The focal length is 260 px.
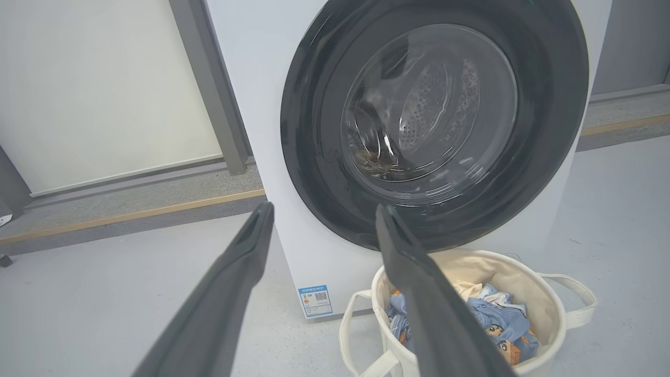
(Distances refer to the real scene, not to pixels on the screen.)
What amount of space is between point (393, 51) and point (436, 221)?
30.0 cm

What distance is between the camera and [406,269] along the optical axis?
7.7 centimetres

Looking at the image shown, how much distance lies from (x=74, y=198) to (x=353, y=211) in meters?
1.52

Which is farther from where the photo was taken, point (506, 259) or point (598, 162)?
point (598, 162)

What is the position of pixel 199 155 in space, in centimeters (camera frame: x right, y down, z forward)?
(-63.0, -12.9, 121.6)

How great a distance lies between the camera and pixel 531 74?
377 millimetres

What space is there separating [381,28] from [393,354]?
46.6 cm

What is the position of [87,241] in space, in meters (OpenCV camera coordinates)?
(-1.094, 0.264, 1.106)

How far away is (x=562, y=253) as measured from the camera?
710 millimetres

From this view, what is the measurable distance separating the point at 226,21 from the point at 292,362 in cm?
65.6

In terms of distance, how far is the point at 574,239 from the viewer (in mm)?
747

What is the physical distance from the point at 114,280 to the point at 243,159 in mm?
653

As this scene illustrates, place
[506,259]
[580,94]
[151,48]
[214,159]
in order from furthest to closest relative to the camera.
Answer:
[214,159]
[151,48]
[506,259]
[580,94]

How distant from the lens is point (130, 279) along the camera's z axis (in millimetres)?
862

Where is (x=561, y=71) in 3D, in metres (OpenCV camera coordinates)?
(0.345, -0.167, 0.368)

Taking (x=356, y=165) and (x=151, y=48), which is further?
(x=151, y=48)

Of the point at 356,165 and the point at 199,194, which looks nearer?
the point at 356,165

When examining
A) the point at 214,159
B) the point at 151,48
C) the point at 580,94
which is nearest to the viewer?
the point at 580,94

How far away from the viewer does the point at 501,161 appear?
446 millimetres

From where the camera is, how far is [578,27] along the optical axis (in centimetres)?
32.7

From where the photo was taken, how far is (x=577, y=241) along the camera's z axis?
74.2 cm

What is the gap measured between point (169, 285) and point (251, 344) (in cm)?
39.4

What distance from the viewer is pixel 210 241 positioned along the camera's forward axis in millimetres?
998
